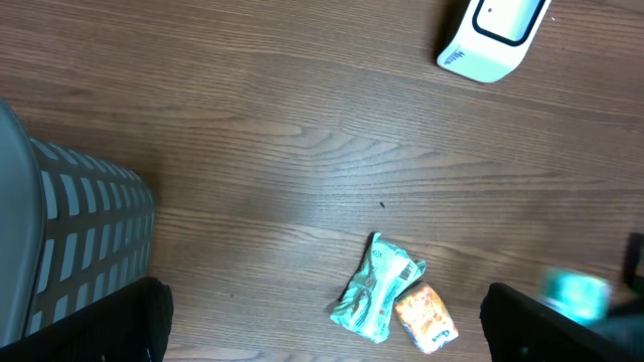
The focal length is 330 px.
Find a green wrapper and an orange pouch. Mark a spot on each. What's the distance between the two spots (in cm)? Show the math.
Green wrapper: pixel (377, 293), depth ~ 39.1 cm
Orange pouch: pixel (428, 319), depth ~ 40.1 cm
Offset across the image ~ 7.4 cm
Depth offset = 40.1 - 39.1 = 1.0 cm
Distance = sqrt(offset across the image**2 + depth offset**2) = sqrt(7.4**2 + 1.0**2) = 7.5 cm
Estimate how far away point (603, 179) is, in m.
0.469
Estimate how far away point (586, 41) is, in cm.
46.7
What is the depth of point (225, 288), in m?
0.398
